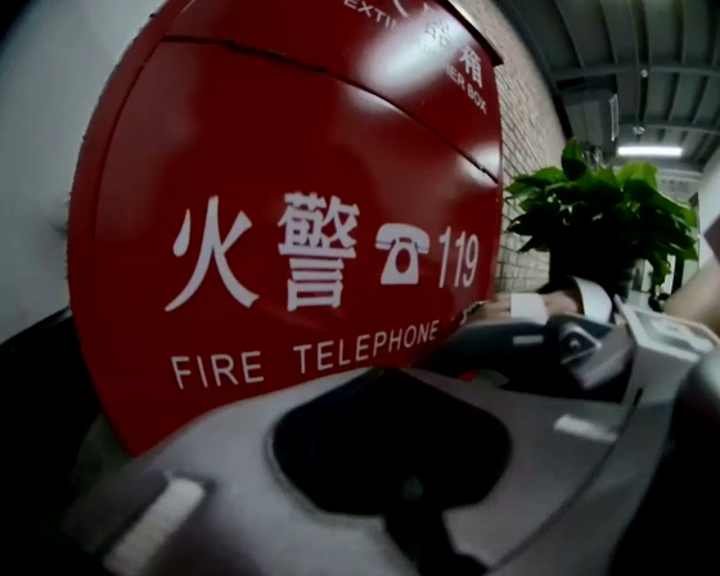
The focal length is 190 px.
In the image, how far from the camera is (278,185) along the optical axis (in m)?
0.079

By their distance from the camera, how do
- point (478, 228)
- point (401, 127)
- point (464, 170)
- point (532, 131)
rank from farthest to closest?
point (532, 131) > point (478, 228) > point (464, 170) > point (401, 127)

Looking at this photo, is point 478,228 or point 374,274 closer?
point 374,274

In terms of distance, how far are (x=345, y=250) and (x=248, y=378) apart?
8.8 centimetres

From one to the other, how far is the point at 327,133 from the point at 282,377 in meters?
0.134

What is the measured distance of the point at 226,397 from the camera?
0.103 m

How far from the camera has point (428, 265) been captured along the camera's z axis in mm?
143

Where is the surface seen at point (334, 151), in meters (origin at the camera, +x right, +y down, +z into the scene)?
(-0.014, -0.071, 0.087)

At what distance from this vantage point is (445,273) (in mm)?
156

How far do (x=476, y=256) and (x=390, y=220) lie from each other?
11.9cm

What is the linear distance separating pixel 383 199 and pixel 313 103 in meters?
0.066

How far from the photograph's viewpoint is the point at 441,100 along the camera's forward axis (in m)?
0.109

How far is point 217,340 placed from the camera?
8.2 centimetres

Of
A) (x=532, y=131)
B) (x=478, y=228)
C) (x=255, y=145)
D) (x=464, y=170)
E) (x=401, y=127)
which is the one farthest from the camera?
(x=532, y=131)

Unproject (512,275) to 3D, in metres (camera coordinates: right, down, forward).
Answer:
(0.696, -0.047, 0.740)

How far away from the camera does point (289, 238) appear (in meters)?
0.089

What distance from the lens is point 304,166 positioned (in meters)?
0.082

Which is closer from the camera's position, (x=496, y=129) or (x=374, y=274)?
(x=374, y=274)

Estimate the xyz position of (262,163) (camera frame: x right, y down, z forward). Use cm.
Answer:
(-4.5, -5.5, 7.3)

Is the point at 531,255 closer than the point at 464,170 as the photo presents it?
No

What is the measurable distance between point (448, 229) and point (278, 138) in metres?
0.134

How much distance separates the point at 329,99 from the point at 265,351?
0.450 ft

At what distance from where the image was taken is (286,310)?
0.318 feet
